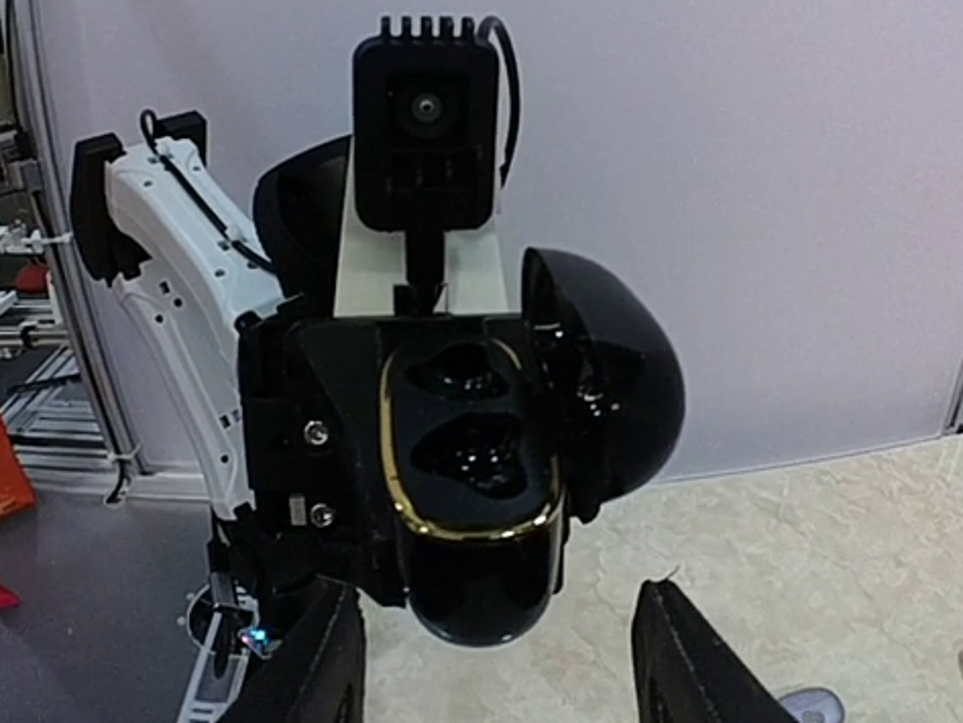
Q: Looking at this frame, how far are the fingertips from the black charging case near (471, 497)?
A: Approximately 2.5 centimetres.
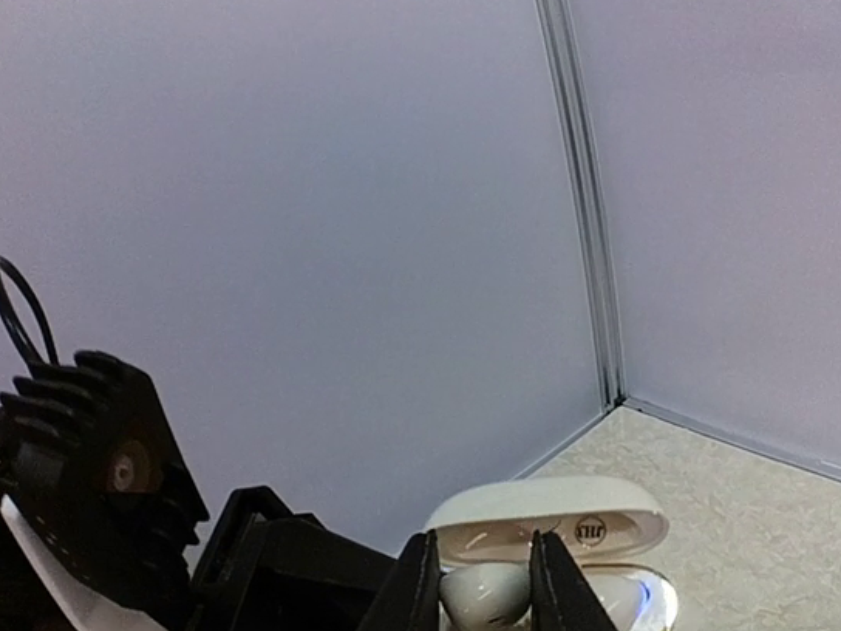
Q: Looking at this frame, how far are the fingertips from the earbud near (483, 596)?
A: Approximately 0.8 centimetres.
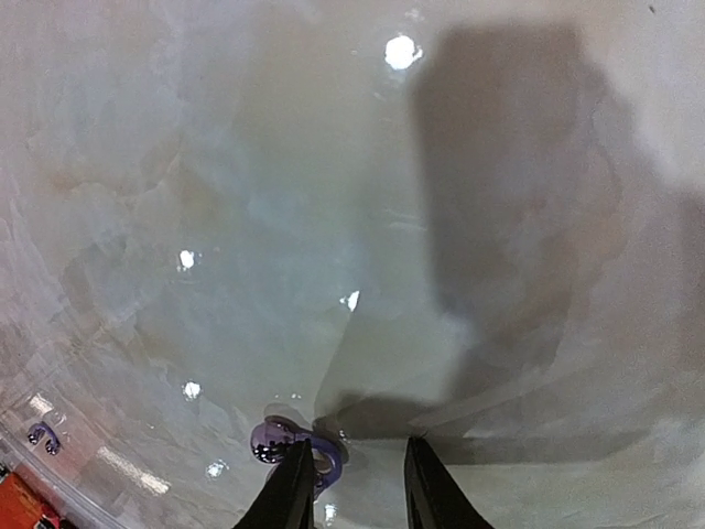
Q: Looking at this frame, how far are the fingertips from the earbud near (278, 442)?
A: Approximately 2.5 centimetres.
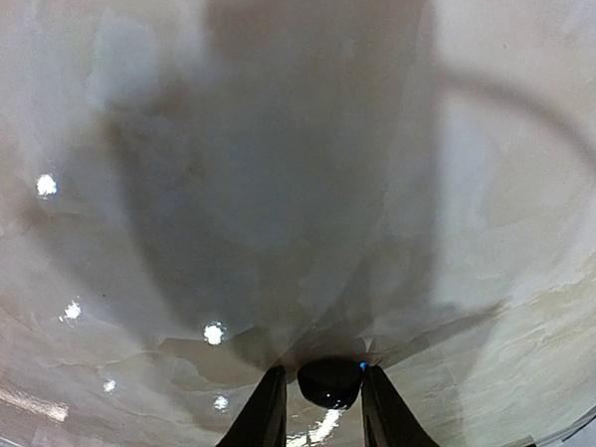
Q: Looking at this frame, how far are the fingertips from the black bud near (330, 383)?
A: Approximately 0.8 centimetres.
